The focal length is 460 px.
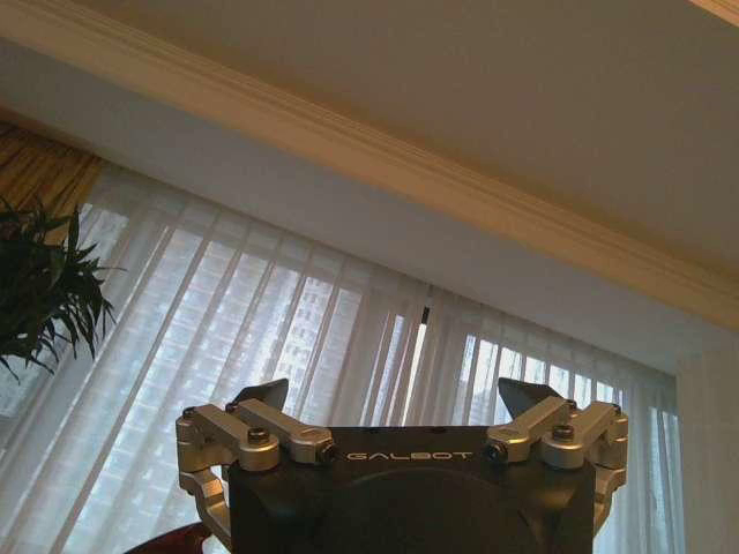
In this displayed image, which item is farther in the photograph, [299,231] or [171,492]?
[299,231]

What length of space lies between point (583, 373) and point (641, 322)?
28.64 inches

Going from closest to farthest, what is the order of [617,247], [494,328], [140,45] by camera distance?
[140,45] < [617,247] < [494,328]

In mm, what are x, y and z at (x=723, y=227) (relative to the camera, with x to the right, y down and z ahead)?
(1441, -218, 1827)

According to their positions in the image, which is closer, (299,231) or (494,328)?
(299,231)

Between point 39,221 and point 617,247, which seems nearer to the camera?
point 39,221

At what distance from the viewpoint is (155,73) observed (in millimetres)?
1726

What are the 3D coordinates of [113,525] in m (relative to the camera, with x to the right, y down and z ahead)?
(-1.078, 1.030, 1.890)

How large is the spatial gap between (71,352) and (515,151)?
7.048 ft

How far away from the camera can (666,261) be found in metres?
2.053

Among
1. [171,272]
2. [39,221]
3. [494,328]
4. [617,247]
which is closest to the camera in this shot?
[39,221]

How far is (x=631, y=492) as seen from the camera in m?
2.601

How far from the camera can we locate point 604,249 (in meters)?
1.995

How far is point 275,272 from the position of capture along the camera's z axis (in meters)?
2.506

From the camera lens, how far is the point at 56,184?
2.180 meters

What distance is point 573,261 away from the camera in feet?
6.363

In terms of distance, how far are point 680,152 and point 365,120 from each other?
115.2 centimetres

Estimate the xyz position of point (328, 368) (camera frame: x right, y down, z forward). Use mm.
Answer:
(-219, 462, 2404)

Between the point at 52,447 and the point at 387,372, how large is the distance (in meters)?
1.583

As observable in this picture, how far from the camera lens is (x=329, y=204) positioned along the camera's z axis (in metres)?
2.053

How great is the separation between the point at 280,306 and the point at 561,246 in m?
1.431

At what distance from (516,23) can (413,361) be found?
1.752m

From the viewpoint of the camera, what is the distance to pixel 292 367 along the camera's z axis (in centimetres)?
235.2
